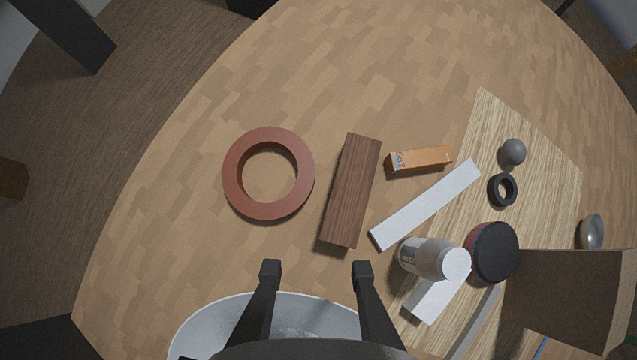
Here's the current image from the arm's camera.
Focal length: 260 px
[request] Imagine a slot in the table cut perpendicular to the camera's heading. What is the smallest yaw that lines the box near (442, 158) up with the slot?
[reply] 9 deg.
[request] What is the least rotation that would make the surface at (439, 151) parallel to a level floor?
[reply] 0 deg.
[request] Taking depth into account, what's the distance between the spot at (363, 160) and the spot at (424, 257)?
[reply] 12 cm.
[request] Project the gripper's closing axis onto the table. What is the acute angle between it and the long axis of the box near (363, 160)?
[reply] 75 deg.
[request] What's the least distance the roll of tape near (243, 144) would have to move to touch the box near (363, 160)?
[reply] 2 cm.
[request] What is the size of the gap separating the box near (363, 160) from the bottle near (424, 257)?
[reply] 6 cm.
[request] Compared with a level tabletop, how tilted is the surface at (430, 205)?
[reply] 0 deg.
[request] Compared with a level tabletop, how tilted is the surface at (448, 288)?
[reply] 0 deg.
